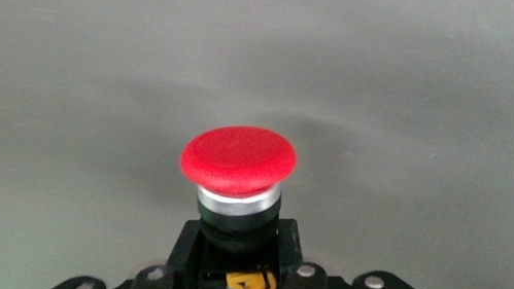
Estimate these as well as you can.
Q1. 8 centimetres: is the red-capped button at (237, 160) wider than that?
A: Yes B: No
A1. B

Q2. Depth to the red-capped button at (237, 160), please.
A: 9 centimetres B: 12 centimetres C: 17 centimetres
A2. B

